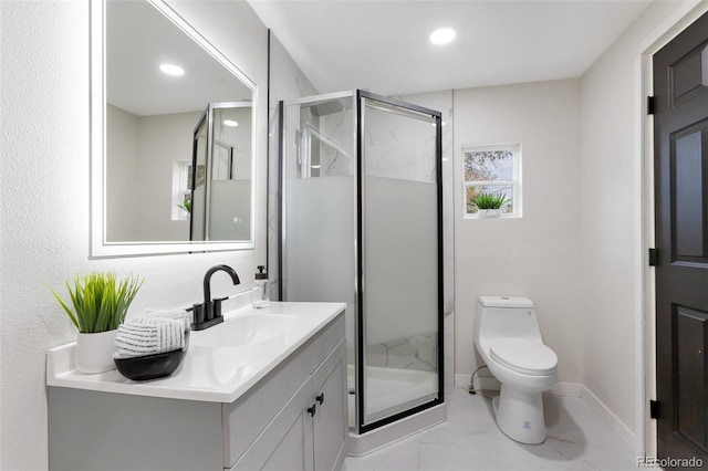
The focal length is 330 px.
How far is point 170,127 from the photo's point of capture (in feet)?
4.02

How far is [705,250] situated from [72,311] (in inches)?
92.9

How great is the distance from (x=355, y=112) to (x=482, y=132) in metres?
1.30

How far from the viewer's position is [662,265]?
1669 mm

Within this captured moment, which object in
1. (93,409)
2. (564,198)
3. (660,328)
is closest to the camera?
(93,409)

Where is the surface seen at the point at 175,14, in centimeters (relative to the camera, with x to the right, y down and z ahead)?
(-67, -83, 123)

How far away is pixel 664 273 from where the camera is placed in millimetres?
1655

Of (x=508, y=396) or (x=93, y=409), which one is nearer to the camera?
(x=93, y=409)

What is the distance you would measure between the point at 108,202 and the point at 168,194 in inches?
9.6

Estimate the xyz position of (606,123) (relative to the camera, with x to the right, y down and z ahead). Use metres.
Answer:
(1.65, -0.73, 2.12)

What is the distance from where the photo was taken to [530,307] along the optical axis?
2.38m

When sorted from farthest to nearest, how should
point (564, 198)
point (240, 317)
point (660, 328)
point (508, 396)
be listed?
point (564, 198)
point (508, 396)
point (660, 328)
point (240, 317)

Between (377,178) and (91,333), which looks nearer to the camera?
(91,333)

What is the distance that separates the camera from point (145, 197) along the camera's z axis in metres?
1.13

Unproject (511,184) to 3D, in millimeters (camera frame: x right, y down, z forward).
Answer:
(1305, -426, 2693)

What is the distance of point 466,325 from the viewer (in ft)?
8.68

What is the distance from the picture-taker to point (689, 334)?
1.50 m

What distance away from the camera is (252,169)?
5.64 ft

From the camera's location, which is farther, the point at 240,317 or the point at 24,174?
the point at 240,317

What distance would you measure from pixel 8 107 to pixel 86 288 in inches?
17.4

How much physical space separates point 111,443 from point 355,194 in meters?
1.44

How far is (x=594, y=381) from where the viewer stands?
7.58ft

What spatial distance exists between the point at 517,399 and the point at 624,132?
1728mm
